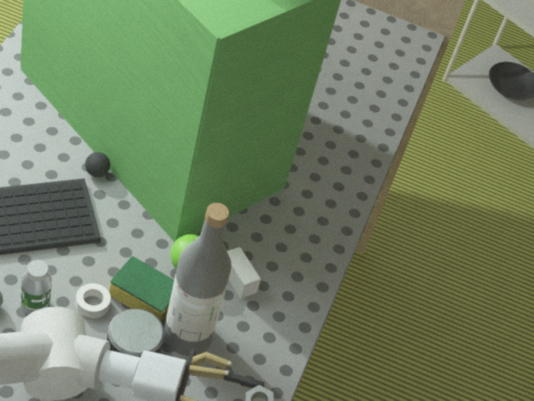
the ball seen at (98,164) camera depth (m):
1.98
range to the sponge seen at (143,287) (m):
1.83
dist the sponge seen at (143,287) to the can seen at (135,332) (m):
0.08
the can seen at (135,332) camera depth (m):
1.78
